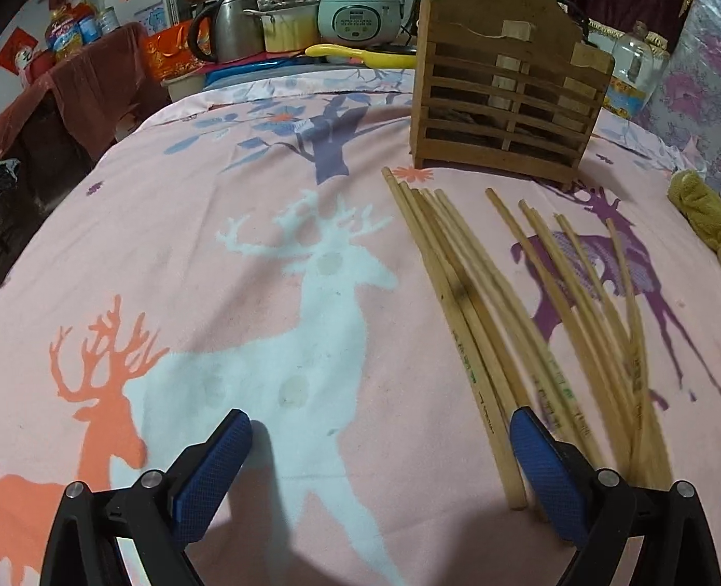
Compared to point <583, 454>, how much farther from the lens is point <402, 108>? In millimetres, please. ~211 millimetres.
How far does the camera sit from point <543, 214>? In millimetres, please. ~199 millimetres.
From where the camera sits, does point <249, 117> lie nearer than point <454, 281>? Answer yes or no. No.
